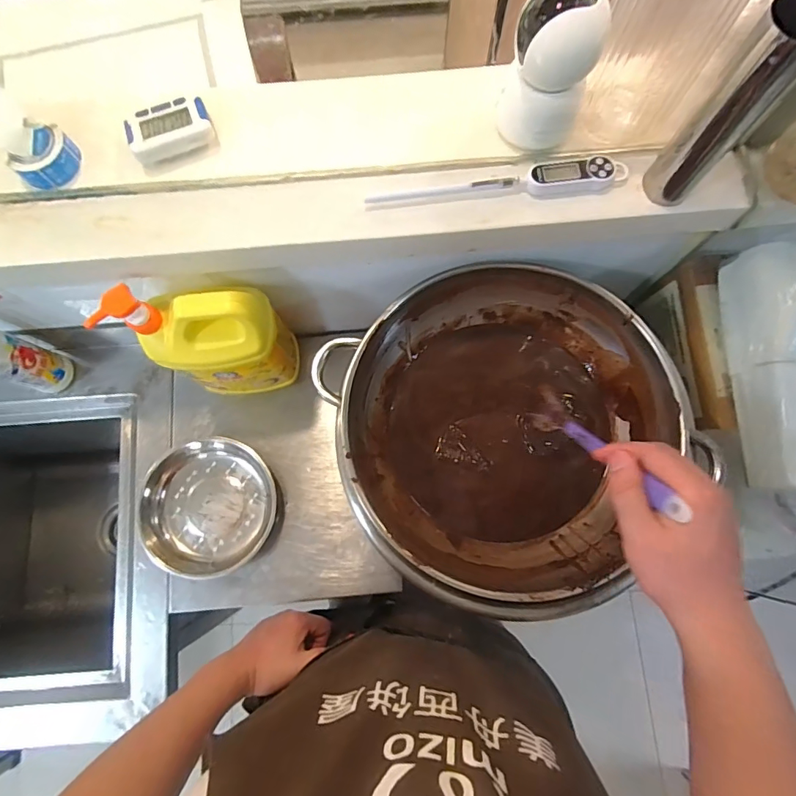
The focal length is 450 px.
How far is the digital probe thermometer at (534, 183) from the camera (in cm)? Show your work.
Edges: (365, 205), (627, 168)
Physical span: about 25.5 cm
Apparent span = sqrt((627 - 365)^2 + (205 - 168)^2) = 265 px
Distance = focal length * physical span / apparent span = 450 * 25.5 / 265 = 43.3 cm
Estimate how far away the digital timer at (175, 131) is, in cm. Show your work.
Edges: (127, 143), (209, 117)
Physical span: about 8.6 cm
Apparent span = sqrt((209 - 127)^2 + (143 - 117)^2) = 86 px
Distance = focal length * physical span / apparent span = 450 * 8.6 / 86 = 45.0 cm
